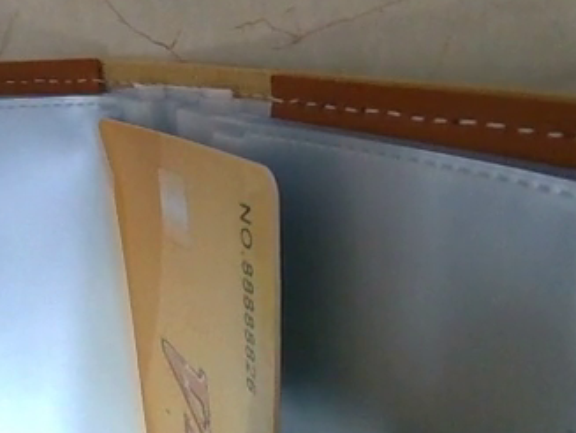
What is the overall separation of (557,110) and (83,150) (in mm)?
78

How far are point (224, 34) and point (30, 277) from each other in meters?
0.059

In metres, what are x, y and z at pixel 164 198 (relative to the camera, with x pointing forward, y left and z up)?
(0.102, 0.018, 0.003)

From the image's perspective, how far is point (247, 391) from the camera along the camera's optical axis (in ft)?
0.301

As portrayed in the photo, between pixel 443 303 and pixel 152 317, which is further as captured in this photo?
pixel 152 317

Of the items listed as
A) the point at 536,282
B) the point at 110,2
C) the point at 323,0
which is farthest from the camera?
the point at 110,2

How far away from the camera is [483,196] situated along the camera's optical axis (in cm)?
7.1

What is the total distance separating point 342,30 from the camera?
0.091 m

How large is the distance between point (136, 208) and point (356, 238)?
0.138 feet

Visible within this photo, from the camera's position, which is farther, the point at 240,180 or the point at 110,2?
the point at 110,2

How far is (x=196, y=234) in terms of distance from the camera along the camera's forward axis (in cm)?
9.6

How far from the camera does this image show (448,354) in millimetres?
80

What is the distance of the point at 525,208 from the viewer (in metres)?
0.068

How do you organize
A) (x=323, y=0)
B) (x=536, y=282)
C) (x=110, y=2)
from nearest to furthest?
1. (x=536, y=282)
2. (x=323, y=0)
3. (x=110, y=2)

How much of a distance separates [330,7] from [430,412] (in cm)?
5.3

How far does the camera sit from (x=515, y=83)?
8.0 centimetres

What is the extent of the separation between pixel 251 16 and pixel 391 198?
0.121 feet

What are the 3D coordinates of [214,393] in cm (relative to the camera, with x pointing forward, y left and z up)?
(10.1, 1.1, -2.6)

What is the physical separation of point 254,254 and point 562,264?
0.114ft

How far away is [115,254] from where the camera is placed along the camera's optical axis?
0.122m

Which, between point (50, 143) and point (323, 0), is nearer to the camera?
point (323, 0)

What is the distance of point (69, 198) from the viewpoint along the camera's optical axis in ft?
0.391

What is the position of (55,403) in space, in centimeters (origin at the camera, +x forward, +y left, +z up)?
(13.4, 4.6, -3.7)
